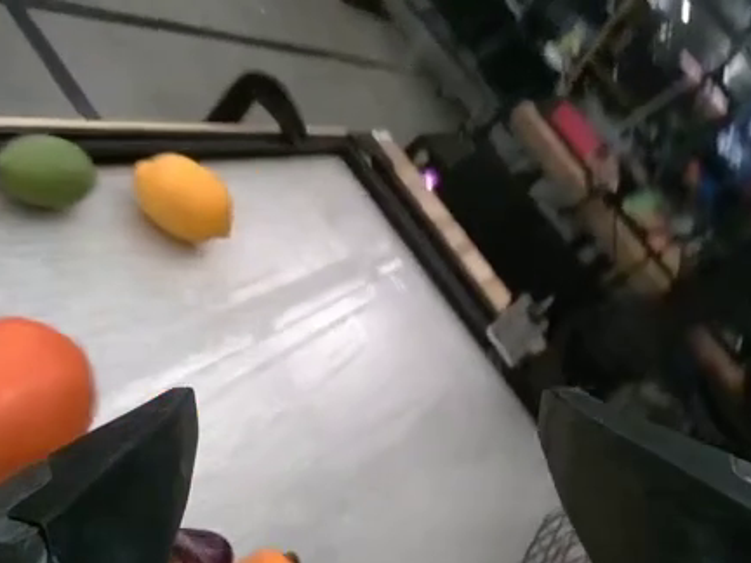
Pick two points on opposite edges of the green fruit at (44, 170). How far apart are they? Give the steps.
True span ≈ 4.3 cm
Opposite edges: (32, 206), (55, 138)
Span in pixels = √((55 - 32)² + (206 - 138)²) = 72 px
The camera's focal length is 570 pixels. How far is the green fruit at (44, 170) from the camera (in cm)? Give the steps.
Distance = focal length × true span / span in pixels = 570 × 4.3 / 72 = 34.0 cm
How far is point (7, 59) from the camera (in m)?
1.590
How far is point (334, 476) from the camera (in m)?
0.399
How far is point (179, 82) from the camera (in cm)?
214.6
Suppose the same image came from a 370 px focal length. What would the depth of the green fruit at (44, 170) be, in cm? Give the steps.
Distance = focal length × true span / span in pixels = 370 × 4.3 / 72 = 22.1 cm
